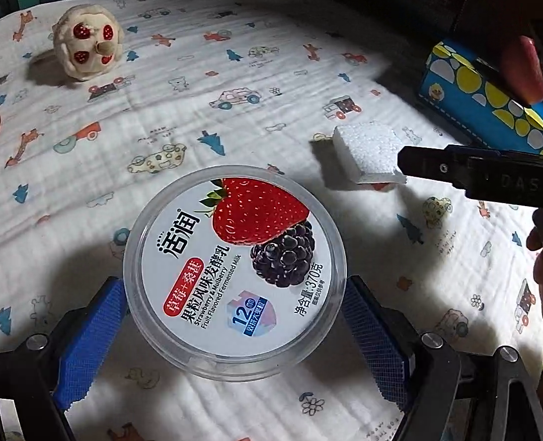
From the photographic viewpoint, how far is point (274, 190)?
129 millimetres

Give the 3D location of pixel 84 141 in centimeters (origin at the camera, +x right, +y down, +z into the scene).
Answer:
(-16.0, -6.7, 22.2)

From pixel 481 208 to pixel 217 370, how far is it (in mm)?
304

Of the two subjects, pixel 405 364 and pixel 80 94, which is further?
pixel 80 94

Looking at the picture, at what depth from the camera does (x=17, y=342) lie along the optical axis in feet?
0.430

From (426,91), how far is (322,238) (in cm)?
34.5

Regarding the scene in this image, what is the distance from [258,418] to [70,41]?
36.0 cm

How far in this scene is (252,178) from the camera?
0.428 feet

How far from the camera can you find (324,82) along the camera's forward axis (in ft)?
1.105

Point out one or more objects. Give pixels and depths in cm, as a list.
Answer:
- small plush toy (89, 41): 22.9 cm
- round yogurt tub (235, 270): 11.4 cm

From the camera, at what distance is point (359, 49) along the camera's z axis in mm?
419

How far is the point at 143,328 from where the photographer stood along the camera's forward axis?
0.334 ft

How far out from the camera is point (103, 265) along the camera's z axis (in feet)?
0.573

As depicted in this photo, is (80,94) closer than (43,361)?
No

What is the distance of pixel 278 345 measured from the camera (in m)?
0.106

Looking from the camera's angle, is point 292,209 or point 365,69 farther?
point 365,69

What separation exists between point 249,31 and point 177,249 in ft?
1.308

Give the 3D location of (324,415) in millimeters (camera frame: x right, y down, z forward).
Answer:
(34, 115, 152)
